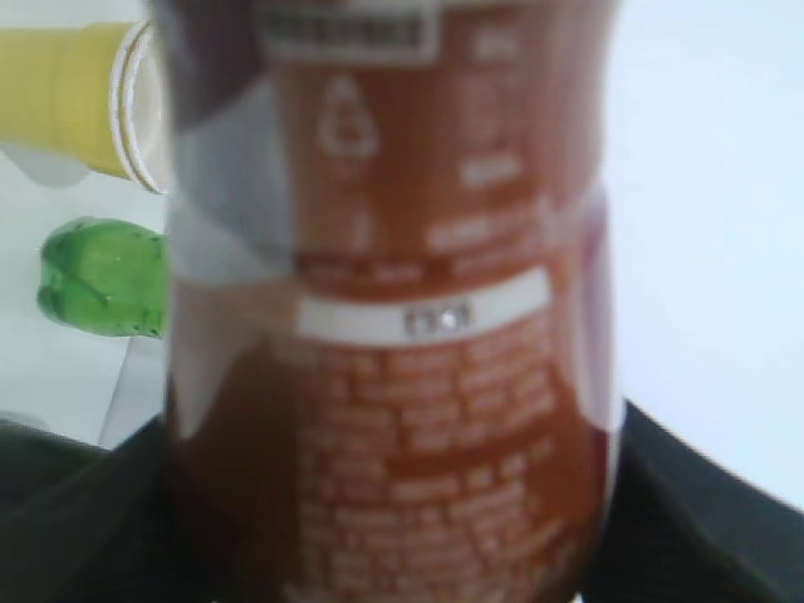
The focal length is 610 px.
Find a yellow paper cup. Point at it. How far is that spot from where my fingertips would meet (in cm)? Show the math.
Where the fingertips would meet: at (398, 408), depth ≈ 12.1 cm
Yellow paper cup: at (79, 88), depth ≈ 23.4 cm
Ahead = object depth - fingertip depth = 23.4 - 12.1 = 11.3 cm
Right of the fingertips ≈ -12.1 cm
Down from the fingertips ≈ -9.7 cm
Distance = sqrt(ahead^2 + right^2 + down^2) = sqrt(11.3^2 + (-12.1)^2 + (-9.7)^2) = 19.2 cm
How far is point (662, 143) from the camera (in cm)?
41.8
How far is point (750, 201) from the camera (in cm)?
42.5
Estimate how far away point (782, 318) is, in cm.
43.1
